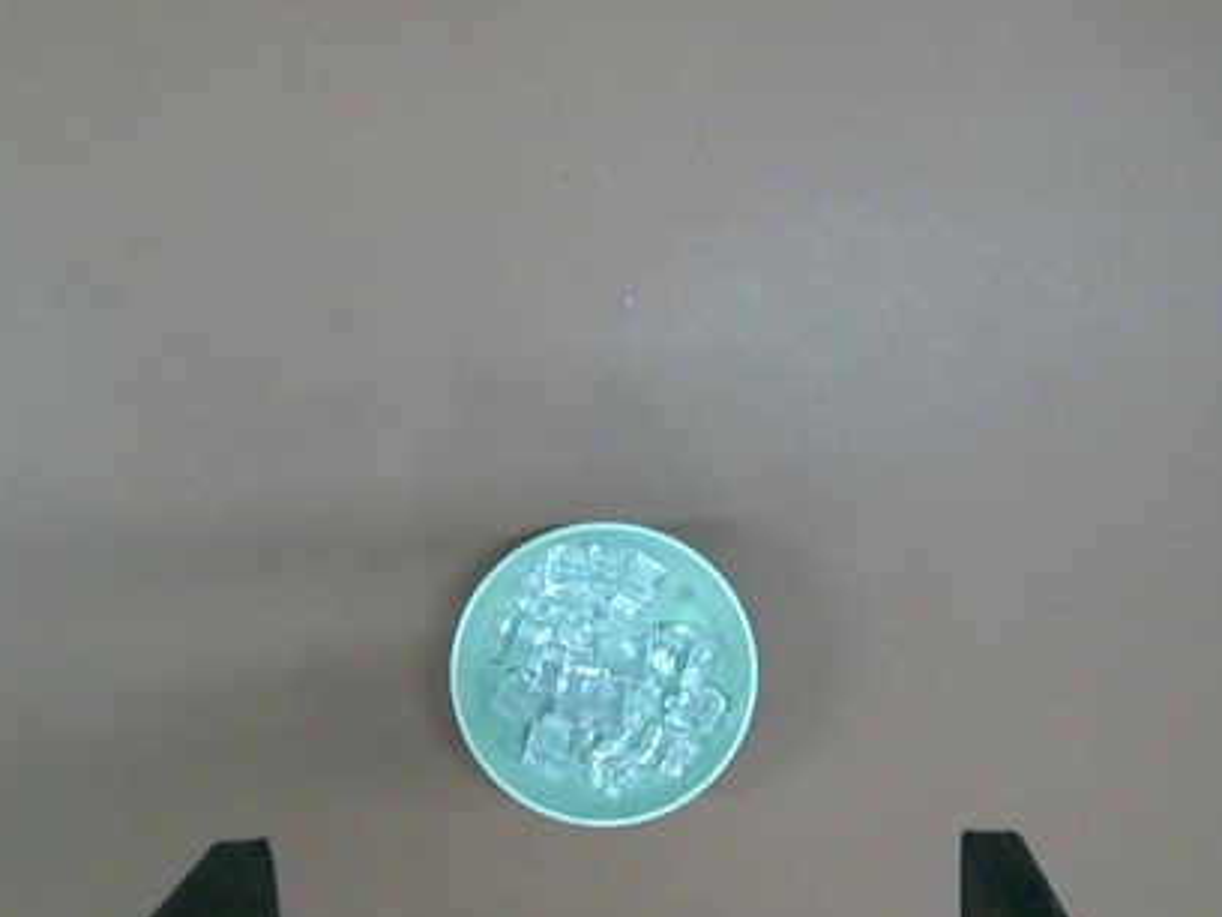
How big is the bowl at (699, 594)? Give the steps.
Physical size ≈ 13.5 cm
Edge pixels: (450, 674), (756, 674)
Size in pixels = 756 - 450 = 306 px
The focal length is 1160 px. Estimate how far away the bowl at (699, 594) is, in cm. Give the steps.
Depth = focal length · physical size / size in pixels = 1160 · 13.5 / 306 = 51.2 cm
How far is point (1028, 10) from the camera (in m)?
0.556
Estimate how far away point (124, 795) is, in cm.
55.5
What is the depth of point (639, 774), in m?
0.527
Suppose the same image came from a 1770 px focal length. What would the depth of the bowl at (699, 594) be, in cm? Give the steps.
Depth = focal length · physical size / size in pixels = 1770 · 13.5 / 306 = 78.1 cm
